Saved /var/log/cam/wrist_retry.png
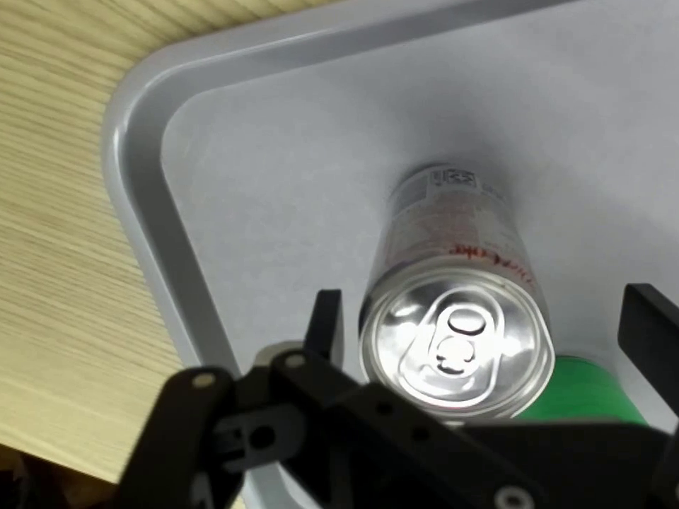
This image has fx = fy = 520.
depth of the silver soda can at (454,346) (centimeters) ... 14.0
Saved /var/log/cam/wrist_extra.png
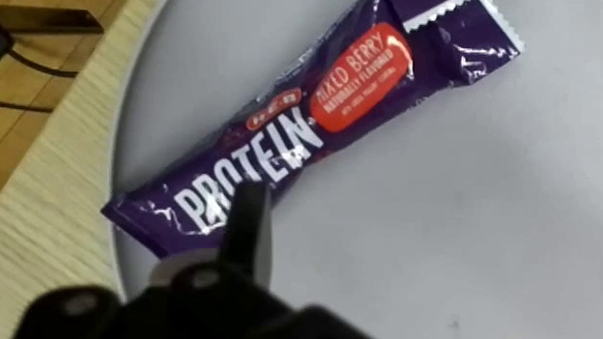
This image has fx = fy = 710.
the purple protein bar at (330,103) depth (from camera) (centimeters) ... 22.4
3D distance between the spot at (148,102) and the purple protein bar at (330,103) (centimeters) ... 7.6
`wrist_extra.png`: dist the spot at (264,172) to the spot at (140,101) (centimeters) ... 5.9
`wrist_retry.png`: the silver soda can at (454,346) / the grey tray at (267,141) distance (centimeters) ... 13.7
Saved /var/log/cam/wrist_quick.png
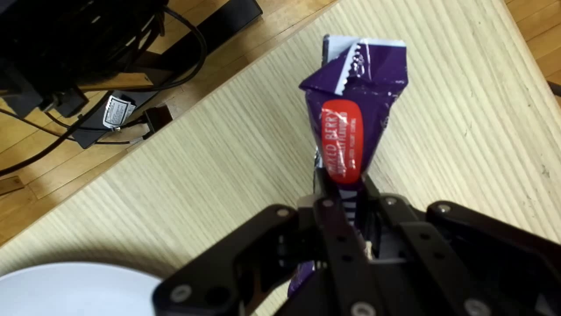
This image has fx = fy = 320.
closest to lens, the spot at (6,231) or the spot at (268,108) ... spot at (268,108)
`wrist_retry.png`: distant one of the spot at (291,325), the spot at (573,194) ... spot at (291,325)
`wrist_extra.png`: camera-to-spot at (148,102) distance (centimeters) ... 26.2
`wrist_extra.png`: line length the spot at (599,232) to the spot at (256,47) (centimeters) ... 13.7
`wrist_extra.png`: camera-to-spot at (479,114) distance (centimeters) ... 24.4
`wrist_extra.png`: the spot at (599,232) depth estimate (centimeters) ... 24.6
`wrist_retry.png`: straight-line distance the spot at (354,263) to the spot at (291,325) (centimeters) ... 5.0
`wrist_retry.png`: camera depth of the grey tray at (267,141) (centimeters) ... 23.5
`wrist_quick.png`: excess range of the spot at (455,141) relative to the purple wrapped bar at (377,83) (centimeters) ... 8.4
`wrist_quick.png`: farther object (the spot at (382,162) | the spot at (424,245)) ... spot at (382,162)
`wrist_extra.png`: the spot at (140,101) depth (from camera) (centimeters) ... 26.2
